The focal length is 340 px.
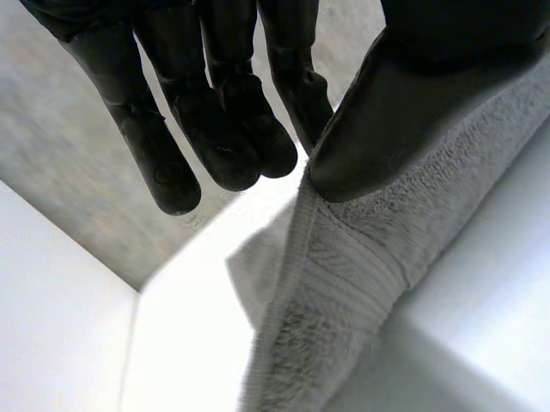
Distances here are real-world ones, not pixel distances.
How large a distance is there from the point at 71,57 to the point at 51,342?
17.30 inches

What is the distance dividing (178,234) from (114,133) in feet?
0.72

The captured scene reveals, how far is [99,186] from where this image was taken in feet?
1.98

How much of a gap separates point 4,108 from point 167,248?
349 millimetres

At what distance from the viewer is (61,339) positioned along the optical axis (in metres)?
0.42

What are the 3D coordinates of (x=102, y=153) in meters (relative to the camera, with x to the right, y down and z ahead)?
(-0.307, -0.099, 0.595)

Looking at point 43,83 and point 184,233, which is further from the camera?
point 184,233

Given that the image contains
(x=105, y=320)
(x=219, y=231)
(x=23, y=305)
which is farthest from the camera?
(x=219, y=231)

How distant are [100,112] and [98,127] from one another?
0.087 feet

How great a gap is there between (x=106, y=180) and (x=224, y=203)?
222 millimetres

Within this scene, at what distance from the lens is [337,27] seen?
68.5 cm

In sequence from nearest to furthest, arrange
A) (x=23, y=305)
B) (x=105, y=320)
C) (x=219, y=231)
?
(x=23, y=305), (x=105, y=320), (x=219, y=231)

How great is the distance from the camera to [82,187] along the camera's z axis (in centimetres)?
59.6

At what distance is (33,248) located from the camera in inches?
19.77

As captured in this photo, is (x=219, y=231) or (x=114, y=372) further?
(x=219, y=231)

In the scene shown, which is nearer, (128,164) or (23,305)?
(23,305)

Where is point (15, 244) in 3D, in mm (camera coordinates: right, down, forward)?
(-371, 50, 475)

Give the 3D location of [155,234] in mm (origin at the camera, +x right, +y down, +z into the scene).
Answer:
(-234, 51, 657)

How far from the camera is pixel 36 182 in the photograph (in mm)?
569

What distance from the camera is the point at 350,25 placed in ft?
2.27

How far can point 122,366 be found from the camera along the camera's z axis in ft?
1.55

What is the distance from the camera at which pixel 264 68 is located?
65.7cm

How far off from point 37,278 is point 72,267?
3.30 inches
